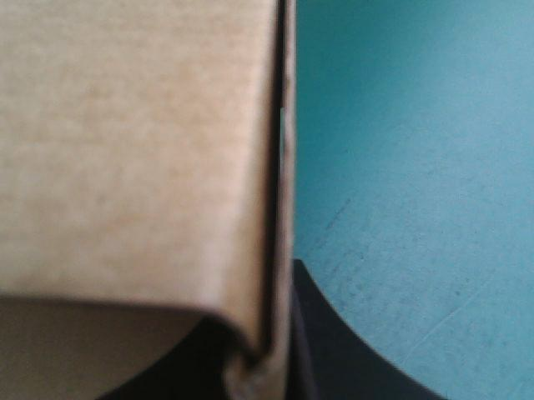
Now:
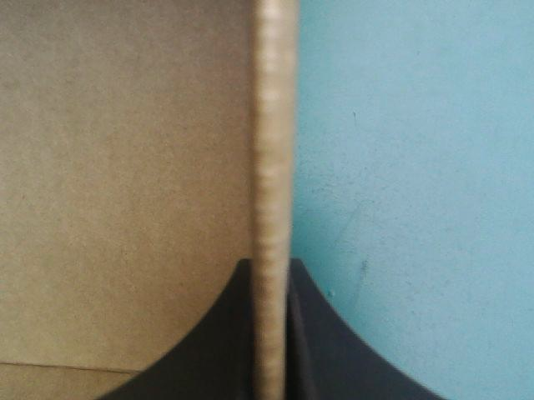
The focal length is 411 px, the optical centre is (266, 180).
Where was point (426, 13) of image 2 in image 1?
out of view
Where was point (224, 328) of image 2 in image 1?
on the gripper
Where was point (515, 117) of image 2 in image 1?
out of view
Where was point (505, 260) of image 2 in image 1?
out of view
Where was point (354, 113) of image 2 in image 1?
out of view
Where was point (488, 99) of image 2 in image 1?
out of view
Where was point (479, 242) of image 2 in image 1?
out of view
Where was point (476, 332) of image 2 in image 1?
out of view
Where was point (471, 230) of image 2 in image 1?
out of view
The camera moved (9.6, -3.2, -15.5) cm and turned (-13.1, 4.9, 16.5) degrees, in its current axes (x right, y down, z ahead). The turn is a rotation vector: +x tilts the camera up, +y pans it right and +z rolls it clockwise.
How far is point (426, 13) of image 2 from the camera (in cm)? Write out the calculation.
In image 1: out of view, so can't triangulate
Depth by eye ≈ 42.1 cm
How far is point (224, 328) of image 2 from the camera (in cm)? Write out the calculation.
In image 1: it moves with the camera, so can't triangulate
Depth by eye ≈ 8.2 cm
